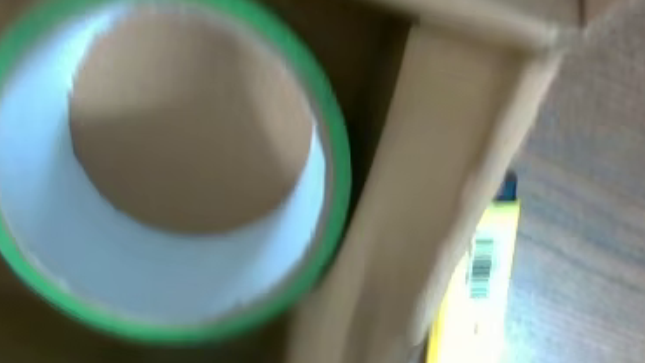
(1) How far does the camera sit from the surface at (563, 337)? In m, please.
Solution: Around 0.219m.
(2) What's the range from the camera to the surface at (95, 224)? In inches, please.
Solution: It's about 6.6in away.
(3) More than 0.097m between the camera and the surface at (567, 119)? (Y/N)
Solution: Y.
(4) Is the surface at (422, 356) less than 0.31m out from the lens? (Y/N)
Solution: Y.
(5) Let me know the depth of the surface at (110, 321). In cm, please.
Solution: Roughly 14.0cm from the viewpoint.
